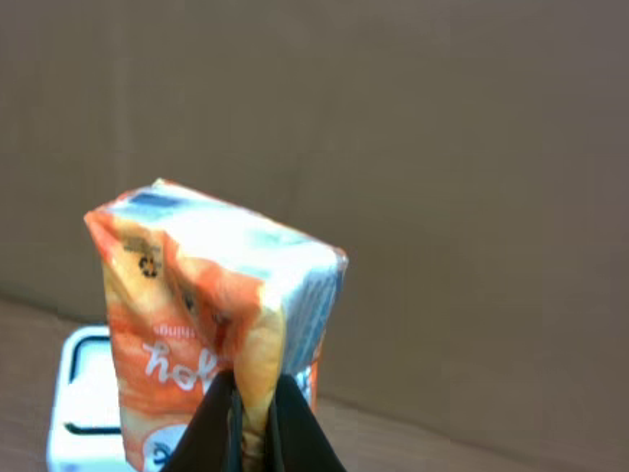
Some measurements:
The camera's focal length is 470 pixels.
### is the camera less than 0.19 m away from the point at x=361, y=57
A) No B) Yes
A

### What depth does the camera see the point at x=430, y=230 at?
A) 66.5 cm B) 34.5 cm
B

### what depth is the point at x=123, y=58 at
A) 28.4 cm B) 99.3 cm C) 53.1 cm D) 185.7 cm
A

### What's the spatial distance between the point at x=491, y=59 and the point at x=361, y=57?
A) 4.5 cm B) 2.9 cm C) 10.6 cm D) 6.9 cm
D

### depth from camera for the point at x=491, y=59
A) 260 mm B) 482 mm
A

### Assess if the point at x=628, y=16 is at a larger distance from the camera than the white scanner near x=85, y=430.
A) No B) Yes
A

